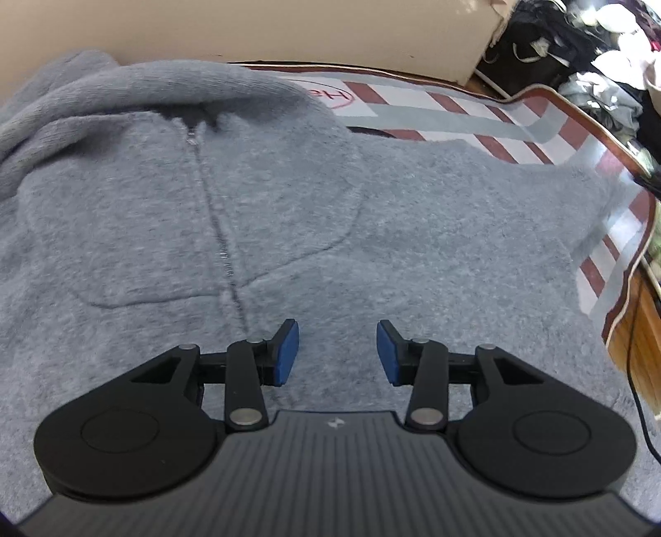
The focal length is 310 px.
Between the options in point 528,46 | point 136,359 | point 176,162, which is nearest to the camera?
point 136,359

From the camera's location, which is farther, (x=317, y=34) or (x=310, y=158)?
(x=317, y=34)

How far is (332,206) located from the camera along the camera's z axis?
207 mm

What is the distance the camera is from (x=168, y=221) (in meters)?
0.166

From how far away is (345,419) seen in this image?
0.063 m

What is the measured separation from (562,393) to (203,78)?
0.897 ft

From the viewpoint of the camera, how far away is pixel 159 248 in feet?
0.513

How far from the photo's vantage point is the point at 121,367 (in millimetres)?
118

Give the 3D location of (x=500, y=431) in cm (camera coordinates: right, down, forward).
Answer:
(3.6, 3.4, 5.4)

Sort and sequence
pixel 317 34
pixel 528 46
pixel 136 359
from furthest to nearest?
pixel 528 46 → pixel 317 34 → pixel 136 359

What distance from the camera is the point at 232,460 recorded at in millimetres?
49

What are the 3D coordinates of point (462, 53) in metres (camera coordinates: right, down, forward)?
(0.251, -0.435, 0.455)

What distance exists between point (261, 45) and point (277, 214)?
294 mm

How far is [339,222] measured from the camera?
0.202m

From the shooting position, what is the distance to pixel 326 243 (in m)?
0.191

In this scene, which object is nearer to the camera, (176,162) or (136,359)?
(136,359)

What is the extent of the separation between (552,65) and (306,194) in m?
0.817

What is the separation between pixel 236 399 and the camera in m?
0.070

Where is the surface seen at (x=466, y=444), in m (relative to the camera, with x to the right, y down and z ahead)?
(0.027, 0.035, 0.052)

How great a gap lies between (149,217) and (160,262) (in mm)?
34

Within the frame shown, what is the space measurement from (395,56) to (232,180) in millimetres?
411

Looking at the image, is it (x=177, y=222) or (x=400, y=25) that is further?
(x=400, y=25)

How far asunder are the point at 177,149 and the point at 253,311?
13.3cm
